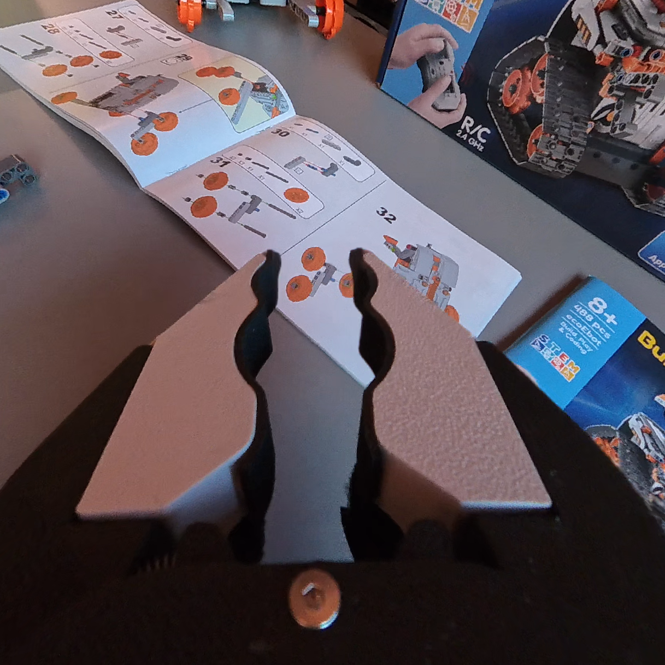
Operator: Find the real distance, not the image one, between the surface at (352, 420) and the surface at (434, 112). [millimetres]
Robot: 244
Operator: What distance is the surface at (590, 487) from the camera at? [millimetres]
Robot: 70
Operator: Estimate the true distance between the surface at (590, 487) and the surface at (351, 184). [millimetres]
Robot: 228
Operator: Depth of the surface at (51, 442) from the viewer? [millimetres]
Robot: 74
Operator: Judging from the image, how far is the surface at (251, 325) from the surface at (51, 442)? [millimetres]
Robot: 44
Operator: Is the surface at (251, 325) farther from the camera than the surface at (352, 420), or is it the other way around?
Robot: surface at (352, 420)
